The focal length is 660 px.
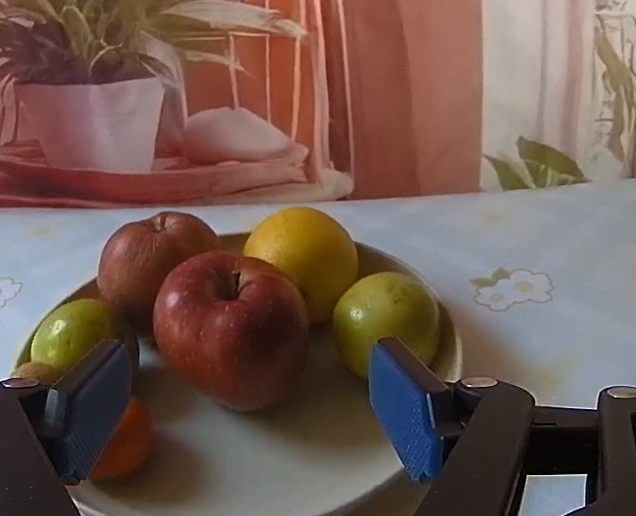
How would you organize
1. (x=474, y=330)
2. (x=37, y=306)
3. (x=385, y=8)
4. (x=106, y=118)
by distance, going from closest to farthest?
1. (x=474, y=330)
2. (x=37, y=306)
3. (x=385, y=8)
4. (x=106, y=118)

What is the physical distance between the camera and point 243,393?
254mm

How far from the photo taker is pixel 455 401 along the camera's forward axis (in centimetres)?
10.0

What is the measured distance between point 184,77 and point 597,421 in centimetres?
47.9

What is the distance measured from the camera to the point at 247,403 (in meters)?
0.257

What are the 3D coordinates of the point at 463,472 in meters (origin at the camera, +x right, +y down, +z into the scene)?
(0.018, 0.026, 0.076)

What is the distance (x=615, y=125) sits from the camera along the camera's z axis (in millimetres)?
521

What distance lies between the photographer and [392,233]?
1.353 ft

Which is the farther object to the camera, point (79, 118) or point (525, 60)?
point (79, 118)

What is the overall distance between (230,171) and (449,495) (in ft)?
1.639

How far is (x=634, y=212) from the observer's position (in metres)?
0.404

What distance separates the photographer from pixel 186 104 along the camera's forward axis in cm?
52.4

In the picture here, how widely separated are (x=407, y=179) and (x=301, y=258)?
283 mm

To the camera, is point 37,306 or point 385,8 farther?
point 385,8

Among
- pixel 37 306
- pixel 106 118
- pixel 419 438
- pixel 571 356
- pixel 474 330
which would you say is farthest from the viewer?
pixel 106 118

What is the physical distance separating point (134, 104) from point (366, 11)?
0.204 m

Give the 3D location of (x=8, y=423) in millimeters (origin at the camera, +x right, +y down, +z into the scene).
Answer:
(-40, 23, 80)

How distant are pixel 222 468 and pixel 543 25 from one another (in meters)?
0.407

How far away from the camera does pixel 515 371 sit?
0.296 m

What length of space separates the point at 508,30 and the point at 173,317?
1.209 ft

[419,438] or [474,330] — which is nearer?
[419,438]

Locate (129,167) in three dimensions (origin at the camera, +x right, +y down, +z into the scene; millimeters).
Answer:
(-161, -77, 556)

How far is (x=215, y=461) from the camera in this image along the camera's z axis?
0.259 metres
